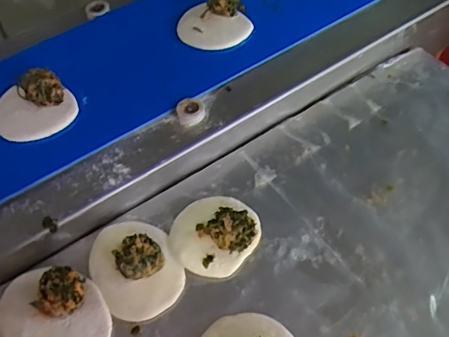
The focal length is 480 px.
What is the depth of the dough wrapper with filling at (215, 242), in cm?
46.6
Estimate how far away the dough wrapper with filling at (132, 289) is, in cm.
44.6
